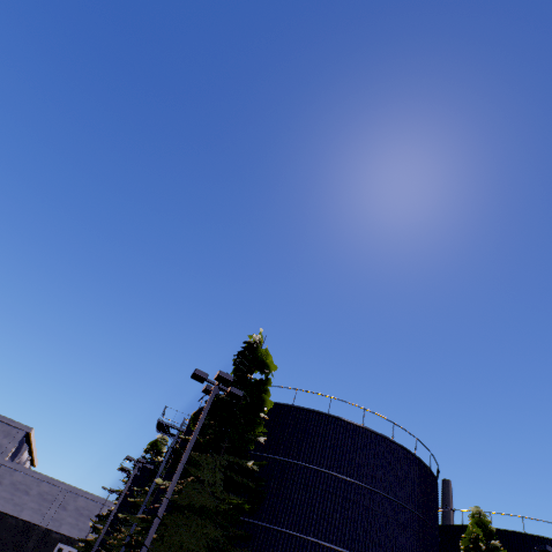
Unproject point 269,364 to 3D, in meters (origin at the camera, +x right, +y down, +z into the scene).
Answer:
(-0.26, 4.98, 19.26)

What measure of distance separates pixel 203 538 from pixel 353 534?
737 cm

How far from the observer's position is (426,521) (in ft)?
63.1

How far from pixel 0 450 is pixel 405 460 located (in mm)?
61550

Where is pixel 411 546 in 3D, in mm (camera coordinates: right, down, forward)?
(6996, 14102, 17560)

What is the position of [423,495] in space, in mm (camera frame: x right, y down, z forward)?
(8526, 12926, 19921)

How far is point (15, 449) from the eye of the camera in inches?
2321

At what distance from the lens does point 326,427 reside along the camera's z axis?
65.0 feet

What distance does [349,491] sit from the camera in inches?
698

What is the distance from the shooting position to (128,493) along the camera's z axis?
37.2 meters

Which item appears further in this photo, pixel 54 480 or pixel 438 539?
pixel 54 480

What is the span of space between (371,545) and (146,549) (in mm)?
10618

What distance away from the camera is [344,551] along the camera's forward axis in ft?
52.1

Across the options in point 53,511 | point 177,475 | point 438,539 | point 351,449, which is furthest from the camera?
point 53,511

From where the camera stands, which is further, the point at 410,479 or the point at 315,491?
the point at 410,479

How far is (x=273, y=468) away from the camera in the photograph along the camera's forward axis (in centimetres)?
1834

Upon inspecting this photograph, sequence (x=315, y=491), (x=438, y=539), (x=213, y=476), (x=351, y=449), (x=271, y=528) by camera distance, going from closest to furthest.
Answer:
1. (x=213, y=476)
2. (x=271, y=528)
3. (x=315, y=491)
4. (x=351, y=449)
5. (x=438, y=539)

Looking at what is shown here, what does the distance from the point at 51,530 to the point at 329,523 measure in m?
59.2

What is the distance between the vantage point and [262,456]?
62.1 ft

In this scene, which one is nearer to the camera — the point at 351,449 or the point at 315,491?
the point at 315,491

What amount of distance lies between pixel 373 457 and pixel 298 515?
17.0 ft

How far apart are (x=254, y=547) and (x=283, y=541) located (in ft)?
4.36

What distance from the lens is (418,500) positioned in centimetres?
1938
